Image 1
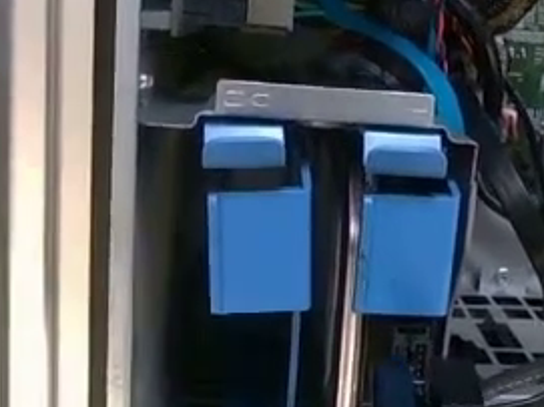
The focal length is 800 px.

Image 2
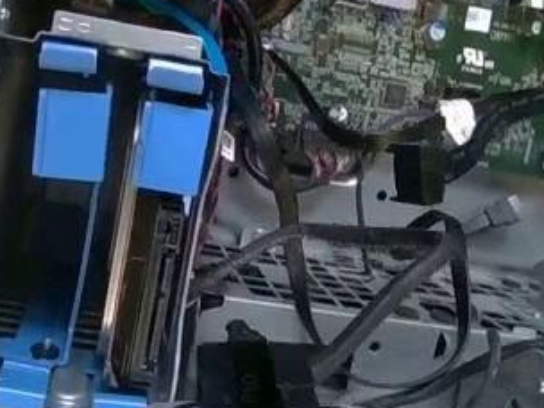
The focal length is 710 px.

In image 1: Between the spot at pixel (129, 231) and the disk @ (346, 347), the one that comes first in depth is the spot at pixel (129, 231).
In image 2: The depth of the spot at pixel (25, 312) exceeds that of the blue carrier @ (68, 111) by 7.8 centimeters.
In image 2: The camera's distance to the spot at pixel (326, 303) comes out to 30.8 centimeters.
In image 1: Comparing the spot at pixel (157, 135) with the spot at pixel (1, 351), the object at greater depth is the spot at pixel (1, 351).
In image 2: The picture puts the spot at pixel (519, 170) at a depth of 38.8 centimeters.
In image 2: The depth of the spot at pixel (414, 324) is 30.3 centimeters.
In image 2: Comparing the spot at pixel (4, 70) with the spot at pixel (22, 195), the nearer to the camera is the spot at pixel (4, 70).
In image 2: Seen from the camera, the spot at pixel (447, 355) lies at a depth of 30.4 centimeters.
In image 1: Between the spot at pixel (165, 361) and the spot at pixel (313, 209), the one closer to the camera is the spot at pixel (313, 209).
